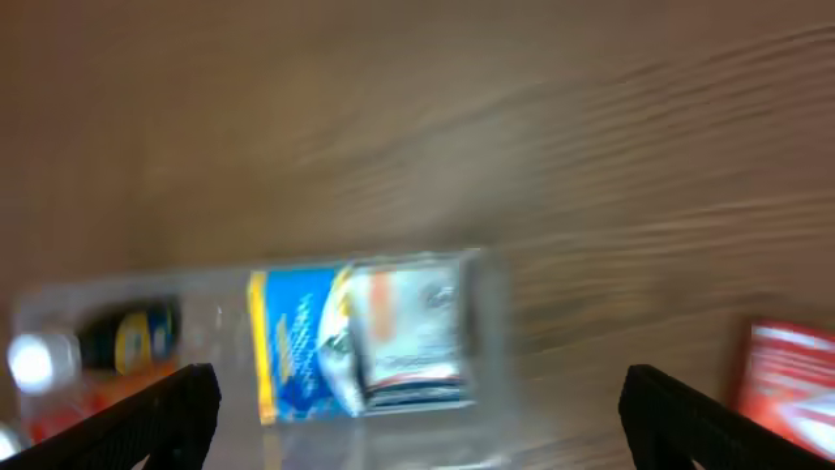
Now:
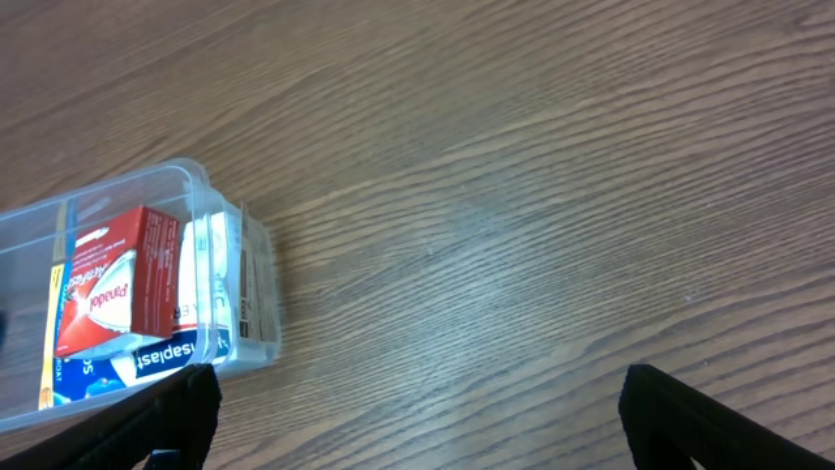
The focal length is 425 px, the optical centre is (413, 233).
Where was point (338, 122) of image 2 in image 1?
[536, 162]
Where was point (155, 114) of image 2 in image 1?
[317, 107]
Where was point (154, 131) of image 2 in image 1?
[318, 129]
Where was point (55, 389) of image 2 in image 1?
[275, 407]
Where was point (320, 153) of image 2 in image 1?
[515, 195]
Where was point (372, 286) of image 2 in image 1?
[563, 338]
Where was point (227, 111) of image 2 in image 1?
[407, 123]
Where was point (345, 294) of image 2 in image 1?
[537, 341]
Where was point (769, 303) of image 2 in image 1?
out of view
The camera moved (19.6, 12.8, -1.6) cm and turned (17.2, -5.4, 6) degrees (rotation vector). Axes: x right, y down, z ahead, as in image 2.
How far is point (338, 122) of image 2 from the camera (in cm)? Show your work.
In image 1: (536, 162)
Lens distortion: small
With the camera's turn undone = (536, 162) rotated by (-17.2, 5.4, -6) degrees = (578, 275)
Disparity in x = 578 - 338 = 240 px
Pixels from centre = 578 - 413 = 165 px
Depth = (focal length * move right - pixels from centre * move ahead) / disparity = (425 * 19.6 - 165 * (-1.6)) / 240 = (8330 - (-264)) / 240 = 8594 / 240 = 35.8 cm
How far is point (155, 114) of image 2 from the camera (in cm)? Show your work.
In image 1: (317, 107)
Lens distortion: small
With the camera's turn undone = (317, 107) rotated by (-17.2, 5.4, -6) degrees = (356, 247)
Disparity in x = 356 - 155 = 201 px
Pixels from centre = 356 - 413 = -57 px
Depth = (focal length * move right - pixels from centre * move ahead) / disparity = (425 * 19.6 - (-57) * (-1.6)) / 201 = (8330 - 91.2) / 201 = 8238.8 / 201 = 41.0 cm
